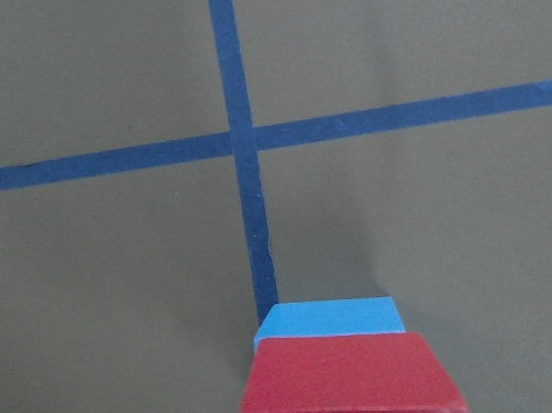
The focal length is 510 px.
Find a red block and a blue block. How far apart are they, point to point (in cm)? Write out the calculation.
Red block: at (346, 396), depth ~ 12.3 cm
Blue block: at (312, 321), depth ~ 18.5 cm
Gap across the image ~ 0.8 cm
Depth gap = 18.5 - 12.3 = 6.2 cm
Total distance = sqrt(gap across the image**2 + depth gap**2) = sqrt(0.8**2 + 6.2**2) = 6.3 cm
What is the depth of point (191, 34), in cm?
21.8
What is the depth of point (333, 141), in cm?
21.5
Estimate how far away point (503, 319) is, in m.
0.21
